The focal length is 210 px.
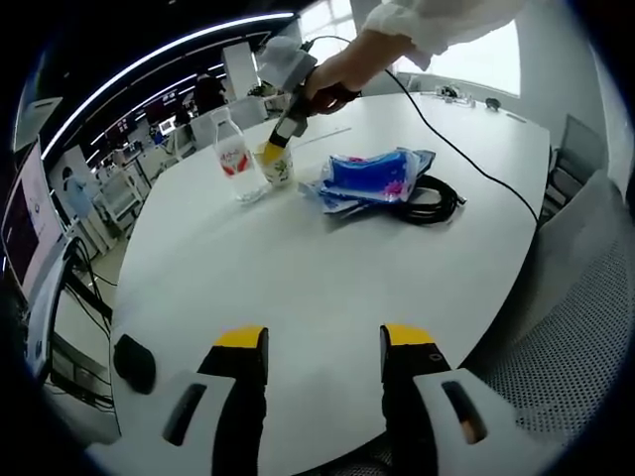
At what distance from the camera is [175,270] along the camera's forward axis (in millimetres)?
266

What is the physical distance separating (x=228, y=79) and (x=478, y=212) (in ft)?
19.748

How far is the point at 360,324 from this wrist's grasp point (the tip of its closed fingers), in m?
0.070

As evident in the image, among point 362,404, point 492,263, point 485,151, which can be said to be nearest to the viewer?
point 362,404

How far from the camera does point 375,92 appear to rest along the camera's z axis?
8.134 feet

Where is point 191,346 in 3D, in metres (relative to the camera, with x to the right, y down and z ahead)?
(-0.147, 0.124, 0.174)

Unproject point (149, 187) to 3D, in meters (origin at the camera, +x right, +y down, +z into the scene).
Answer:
(-3.074, -0.839, 2.647)

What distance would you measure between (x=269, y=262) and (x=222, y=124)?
0.227 metres

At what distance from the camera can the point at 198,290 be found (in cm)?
23.2

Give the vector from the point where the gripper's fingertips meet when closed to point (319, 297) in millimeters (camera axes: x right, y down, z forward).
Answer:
(-2, 11, 80)

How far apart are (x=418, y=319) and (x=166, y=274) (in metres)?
0.355

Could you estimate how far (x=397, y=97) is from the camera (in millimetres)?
1051

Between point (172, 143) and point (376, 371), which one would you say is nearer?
point (376, 371)

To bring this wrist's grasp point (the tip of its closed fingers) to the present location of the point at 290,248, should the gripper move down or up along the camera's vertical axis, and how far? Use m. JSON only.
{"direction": "up", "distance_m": 0.034}

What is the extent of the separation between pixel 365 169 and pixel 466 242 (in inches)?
6.81

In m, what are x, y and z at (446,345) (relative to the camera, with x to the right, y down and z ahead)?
(0.108, 0.096, 0.142)

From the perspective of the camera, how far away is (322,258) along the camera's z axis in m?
0.240

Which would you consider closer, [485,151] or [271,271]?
[271,271]

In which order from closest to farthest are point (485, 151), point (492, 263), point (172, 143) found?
point (492, 263) < point (485, 151) < point (172, 143)

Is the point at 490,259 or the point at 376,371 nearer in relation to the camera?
the point at 376,371

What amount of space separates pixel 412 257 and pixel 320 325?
0.123m

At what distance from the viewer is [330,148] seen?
0.486 metres

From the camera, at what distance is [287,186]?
1.237 ft

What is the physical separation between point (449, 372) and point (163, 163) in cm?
310.1

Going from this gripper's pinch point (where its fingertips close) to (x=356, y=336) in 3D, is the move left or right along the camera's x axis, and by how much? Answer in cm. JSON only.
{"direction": "right", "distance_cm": 3.1}

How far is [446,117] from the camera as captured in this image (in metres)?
0.641

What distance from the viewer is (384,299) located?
0.189m
